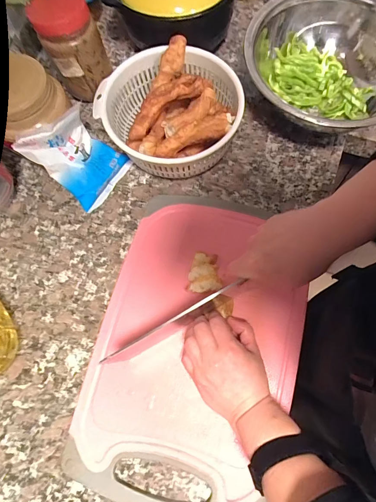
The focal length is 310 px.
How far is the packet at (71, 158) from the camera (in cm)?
46.9
